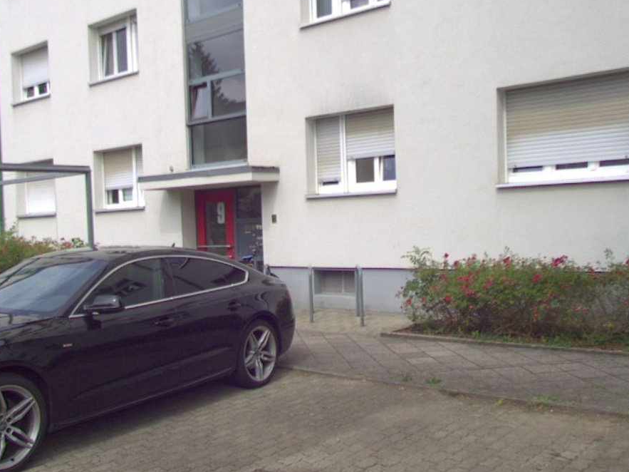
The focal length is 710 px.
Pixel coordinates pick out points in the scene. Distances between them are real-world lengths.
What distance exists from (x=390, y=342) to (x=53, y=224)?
10807 millimetres

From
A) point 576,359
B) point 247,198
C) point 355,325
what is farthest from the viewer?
point 247,198

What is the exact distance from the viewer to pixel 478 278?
8973mm

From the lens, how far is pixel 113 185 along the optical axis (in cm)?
1567

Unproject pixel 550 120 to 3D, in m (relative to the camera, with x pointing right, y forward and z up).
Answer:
(3.19, 9.92, 1.53)

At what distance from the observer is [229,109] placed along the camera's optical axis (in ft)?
50.3

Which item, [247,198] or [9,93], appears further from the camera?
[9,93]

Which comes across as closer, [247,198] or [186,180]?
[186,180]

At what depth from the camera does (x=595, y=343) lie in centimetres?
809

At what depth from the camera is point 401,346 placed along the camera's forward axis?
887 centimetres

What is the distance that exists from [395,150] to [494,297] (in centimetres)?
362

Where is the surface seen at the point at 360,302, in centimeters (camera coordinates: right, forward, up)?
(63, 990, -90)

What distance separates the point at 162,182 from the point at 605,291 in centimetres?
801

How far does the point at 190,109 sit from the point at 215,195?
1.72 metres

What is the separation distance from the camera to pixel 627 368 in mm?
7226

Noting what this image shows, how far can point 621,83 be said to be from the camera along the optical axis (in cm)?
935

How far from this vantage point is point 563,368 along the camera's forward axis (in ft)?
23.9

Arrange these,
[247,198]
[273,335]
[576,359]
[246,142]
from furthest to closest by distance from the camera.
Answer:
1. [247,198]
2. [246,142]
3. [576,359]
4. [273,335]

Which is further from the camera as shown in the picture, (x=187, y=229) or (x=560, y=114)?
(x=187, y=229)

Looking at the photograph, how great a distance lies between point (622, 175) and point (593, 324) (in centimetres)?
222

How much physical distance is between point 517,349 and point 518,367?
804mm

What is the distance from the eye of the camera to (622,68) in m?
9.08

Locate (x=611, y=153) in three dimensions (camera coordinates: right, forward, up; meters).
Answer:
(3.80, 9.45, 1.03)
